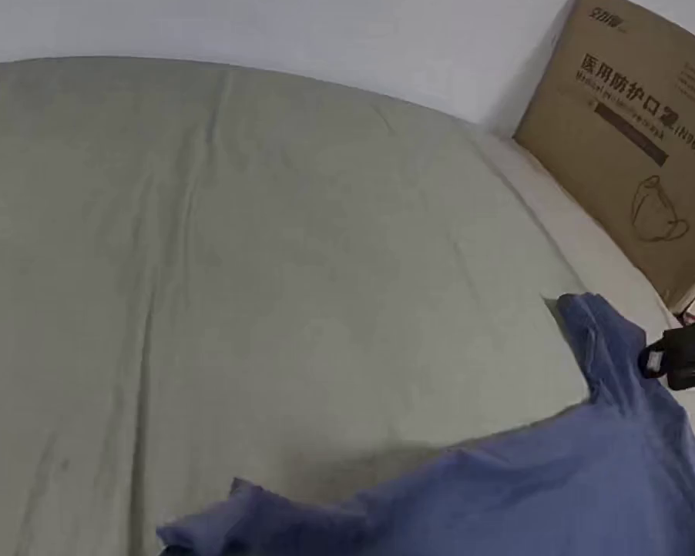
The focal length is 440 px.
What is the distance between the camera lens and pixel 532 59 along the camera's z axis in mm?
1007

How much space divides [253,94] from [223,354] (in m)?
0.522

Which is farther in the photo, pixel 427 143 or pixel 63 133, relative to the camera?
pixel 427 143

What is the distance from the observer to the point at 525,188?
790 mm

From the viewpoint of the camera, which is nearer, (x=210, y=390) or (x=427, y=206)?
(x=210, y=390)

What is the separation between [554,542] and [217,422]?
0.226 m

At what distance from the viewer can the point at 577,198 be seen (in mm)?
971

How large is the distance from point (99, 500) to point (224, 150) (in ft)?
1.273

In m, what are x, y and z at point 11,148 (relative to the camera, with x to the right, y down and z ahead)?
(-0.326, -0.155, 0.350)

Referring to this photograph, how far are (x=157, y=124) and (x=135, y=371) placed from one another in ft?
1.179

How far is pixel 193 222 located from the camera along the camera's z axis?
0.341 m

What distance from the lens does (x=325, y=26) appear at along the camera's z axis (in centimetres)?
80.2

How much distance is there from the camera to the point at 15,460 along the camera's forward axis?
0.152 m

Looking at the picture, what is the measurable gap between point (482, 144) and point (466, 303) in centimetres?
62.1

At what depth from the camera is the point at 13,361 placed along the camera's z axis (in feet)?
0.621

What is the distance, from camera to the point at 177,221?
1.098ft

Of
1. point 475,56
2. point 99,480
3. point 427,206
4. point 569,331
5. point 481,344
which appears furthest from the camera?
point 475,56

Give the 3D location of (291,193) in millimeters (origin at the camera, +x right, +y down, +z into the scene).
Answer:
(-52, -83, 429)

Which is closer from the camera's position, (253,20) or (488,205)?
(488,205)

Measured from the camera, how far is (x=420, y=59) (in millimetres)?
921

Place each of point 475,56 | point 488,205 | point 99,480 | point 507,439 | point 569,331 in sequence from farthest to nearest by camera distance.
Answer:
point 475,56 > point 488,205 > point 569,331 > point 507,439 > point 99,480

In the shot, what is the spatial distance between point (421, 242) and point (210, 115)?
30.7cm

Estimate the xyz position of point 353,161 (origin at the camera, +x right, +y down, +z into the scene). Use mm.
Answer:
(12, -146, 550)
